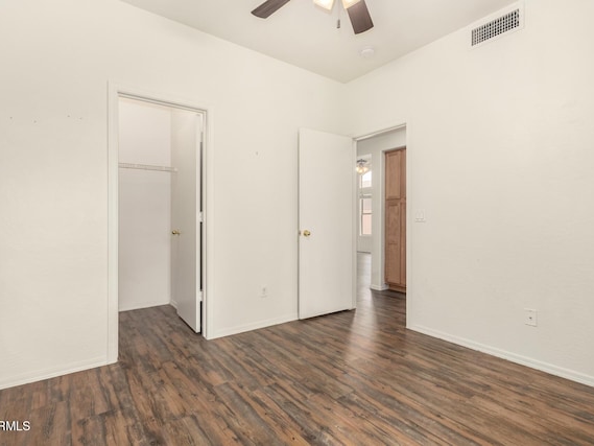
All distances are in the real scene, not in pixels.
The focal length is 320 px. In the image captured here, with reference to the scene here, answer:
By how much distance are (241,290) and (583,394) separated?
269 centimetres

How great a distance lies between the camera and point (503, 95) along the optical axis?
269cm

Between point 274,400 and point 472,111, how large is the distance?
2.82 meters

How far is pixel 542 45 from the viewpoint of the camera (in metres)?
2.48

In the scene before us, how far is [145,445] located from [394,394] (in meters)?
1.47

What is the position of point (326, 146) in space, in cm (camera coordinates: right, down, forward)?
(34, -89, 379)

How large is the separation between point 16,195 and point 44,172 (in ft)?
0.75

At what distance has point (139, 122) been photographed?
4.04 meters

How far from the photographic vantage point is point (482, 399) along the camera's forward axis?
2062 mm

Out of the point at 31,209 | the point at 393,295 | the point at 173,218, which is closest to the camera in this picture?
the point at 31,209

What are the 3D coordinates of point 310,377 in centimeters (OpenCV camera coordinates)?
(10, 110, 231)

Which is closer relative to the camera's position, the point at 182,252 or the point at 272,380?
the point at 272,380

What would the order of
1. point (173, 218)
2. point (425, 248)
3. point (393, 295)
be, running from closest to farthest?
point (425, 248)
point (173, 218)
point (393, 295)

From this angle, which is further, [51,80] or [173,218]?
[173,218]

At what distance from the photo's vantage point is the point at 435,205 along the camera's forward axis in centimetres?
317

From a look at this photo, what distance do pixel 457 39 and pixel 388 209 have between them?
259 centimetres

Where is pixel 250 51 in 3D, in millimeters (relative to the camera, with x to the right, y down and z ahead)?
(-481, -1748, 3301)

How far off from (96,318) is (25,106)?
1.60 meters

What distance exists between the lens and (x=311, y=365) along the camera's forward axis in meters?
2.51

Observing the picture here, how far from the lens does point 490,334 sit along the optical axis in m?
2.77

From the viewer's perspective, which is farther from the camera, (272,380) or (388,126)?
(388,126)

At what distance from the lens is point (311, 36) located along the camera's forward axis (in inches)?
120

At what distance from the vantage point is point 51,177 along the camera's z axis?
7.50 feet
